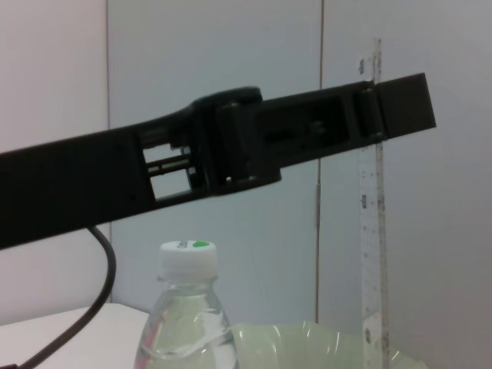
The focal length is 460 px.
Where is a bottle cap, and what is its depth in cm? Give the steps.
Position in the image: (187, 260)
Edges: (160, 261), (216, 261)
Apparent size = 216 - 160 = 56 px
Real size ≈ 3.1 cm
Depth = focal length × real size / apparent size = 460 × 3.1 / 56 = 25.5 cm
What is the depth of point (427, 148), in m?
0.44
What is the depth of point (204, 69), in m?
0.62
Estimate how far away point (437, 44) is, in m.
0.43
